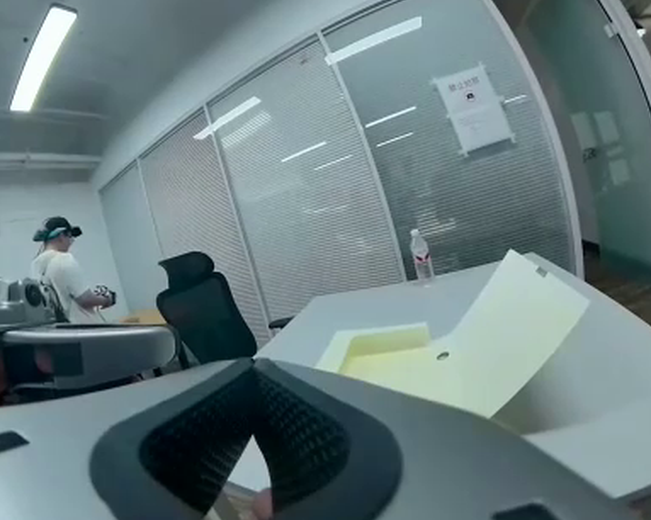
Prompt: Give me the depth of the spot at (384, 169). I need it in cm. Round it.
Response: About 149 cm.

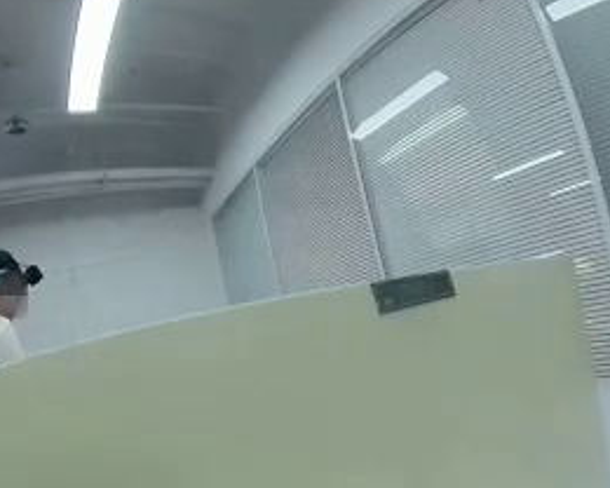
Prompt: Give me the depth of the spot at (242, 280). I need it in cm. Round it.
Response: About 309 cm.

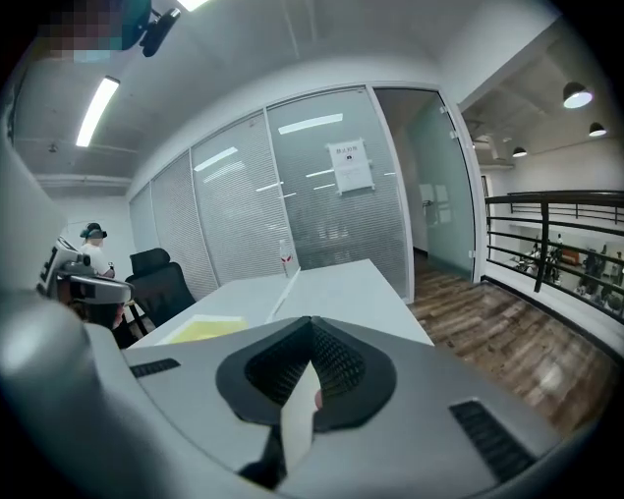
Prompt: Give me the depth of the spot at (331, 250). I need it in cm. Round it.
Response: About 133 cm.

